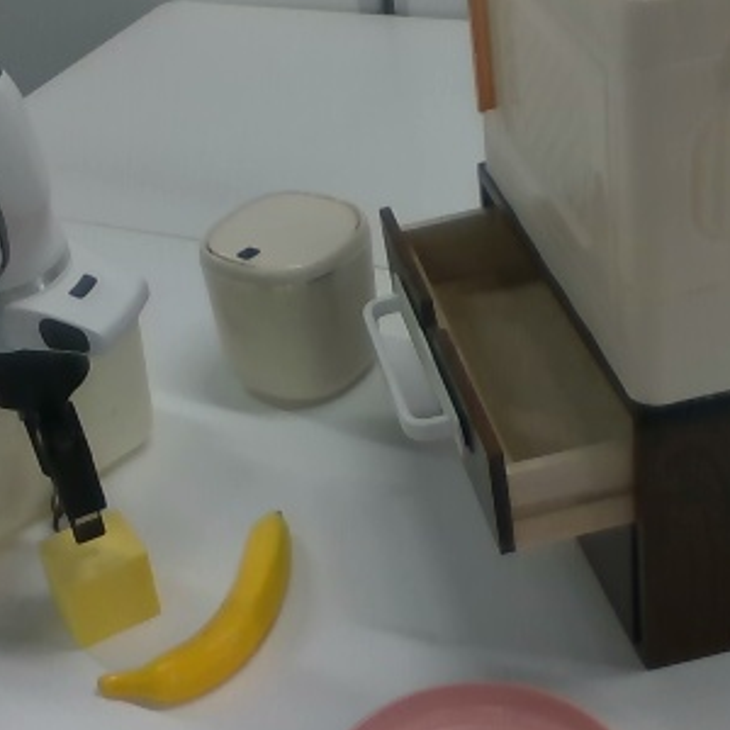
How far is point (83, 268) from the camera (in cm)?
92.5
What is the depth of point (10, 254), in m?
0.883
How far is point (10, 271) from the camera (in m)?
0.889
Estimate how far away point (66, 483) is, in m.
0.960
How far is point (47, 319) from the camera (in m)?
0.899
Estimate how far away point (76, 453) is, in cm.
95.3
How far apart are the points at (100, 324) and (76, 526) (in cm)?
18.3
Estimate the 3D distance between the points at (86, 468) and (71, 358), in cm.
7.2
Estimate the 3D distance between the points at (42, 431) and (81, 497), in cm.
5.2
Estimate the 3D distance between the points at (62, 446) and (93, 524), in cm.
8.1
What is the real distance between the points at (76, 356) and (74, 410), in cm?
4.8
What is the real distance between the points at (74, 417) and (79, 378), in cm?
3.7
